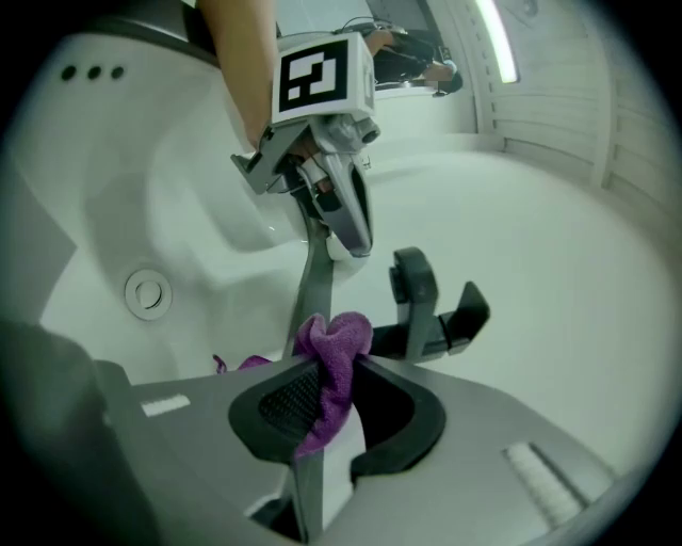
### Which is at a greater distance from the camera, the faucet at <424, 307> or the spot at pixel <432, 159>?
The spot at pixel <432, 159>.

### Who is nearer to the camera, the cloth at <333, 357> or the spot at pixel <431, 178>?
The cloth at <333, 357>.

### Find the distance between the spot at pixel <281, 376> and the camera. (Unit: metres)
0.063 m.

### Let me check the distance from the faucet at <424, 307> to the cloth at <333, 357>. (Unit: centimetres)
5.9 cm.

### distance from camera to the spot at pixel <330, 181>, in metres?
0.124 m.

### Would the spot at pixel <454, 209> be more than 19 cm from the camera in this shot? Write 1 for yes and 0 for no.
1

